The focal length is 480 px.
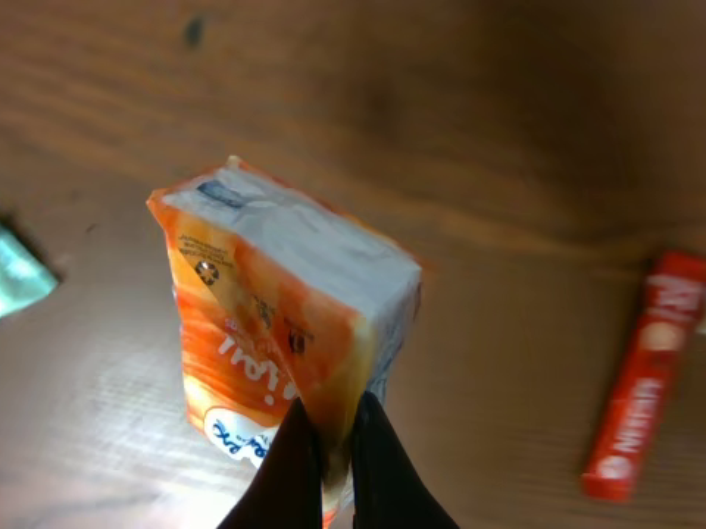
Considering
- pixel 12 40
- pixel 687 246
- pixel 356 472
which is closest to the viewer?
pixel 356 472

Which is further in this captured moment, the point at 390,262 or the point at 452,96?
the point at 452,96

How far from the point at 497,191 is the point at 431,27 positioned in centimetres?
9.9

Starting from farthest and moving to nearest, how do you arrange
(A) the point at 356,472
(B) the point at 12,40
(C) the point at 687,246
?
1. (C) the point at 687,246
2. (B) the point at 12,40
3. (A) the point at 356,472

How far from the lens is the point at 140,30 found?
0.246m

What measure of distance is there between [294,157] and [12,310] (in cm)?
16.6

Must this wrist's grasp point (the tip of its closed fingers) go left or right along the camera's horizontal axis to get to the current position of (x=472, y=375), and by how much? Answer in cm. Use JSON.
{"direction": "right", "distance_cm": 7.6}

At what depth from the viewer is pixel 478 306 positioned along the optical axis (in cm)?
28.3

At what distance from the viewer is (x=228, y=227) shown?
88mm

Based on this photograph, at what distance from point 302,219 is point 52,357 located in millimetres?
234

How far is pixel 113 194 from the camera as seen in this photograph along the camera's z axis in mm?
252

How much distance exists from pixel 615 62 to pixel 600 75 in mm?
12

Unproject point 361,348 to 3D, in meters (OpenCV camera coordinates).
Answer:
(0.001, 0.014, 0.078)

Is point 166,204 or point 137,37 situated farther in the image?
point 137,37

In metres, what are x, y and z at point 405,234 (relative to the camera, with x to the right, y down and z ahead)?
(0.029, -0.017, 0.273)

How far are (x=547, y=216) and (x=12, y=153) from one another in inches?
11.80

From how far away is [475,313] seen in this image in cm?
28.3

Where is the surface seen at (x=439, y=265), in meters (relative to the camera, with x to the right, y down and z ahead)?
(0.049, 0.000, 0.278)

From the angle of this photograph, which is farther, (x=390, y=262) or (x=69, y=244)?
(x=69, y=244)

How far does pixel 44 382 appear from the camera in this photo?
25.6cm

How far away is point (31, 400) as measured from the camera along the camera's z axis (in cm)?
25.5

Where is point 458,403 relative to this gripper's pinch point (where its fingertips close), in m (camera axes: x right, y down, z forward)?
(0.068, 0.048, 0.192)

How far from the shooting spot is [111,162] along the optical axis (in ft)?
0.820

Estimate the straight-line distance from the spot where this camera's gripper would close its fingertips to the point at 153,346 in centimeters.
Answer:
19.8

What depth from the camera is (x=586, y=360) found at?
0.967 ft

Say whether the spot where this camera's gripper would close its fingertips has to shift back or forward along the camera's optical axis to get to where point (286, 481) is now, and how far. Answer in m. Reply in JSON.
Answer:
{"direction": "back", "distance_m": 0.029}

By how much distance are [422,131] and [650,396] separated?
0.693 ft
